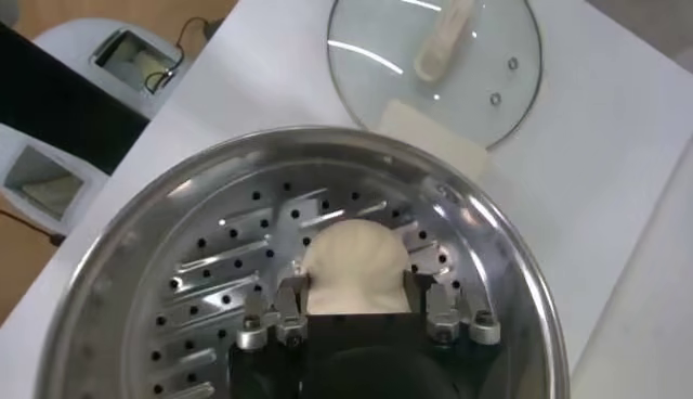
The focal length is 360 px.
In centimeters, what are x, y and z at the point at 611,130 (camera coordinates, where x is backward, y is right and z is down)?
(-47.7, 35.4, -10.2)

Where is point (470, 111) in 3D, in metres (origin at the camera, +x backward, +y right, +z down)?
(-0.459, 0.156, -0.122)

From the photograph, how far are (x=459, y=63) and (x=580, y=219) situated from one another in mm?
257

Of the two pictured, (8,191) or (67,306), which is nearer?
(67,306)

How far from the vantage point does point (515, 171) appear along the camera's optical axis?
459mm

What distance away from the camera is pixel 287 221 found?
27.9 cm

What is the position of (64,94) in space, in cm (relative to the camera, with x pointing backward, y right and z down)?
(-71.8, -58.0, -22.6)

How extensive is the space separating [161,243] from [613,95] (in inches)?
22.61

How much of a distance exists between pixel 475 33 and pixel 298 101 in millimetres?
251

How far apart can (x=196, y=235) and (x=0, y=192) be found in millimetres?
982

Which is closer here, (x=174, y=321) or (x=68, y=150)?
(x=174, y=321)

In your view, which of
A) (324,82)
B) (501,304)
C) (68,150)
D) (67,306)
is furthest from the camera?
(68,150)

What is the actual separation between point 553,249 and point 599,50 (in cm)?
28.6

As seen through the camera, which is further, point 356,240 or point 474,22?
point 474,22

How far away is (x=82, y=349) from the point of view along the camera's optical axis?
20.9 cm

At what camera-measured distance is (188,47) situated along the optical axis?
115.3 centimetres

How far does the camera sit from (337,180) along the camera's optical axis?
0.28 meters

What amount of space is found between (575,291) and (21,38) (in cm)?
94.3

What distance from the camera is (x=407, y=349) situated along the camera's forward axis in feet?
0.45

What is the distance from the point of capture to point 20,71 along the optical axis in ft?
2.01

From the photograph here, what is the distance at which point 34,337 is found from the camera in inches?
15.17

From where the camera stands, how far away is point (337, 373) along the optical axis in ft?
0.40

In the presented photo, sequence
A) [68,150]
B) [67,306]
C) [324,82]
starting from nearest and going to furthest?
[67,306] → [324,82] → [68,150]
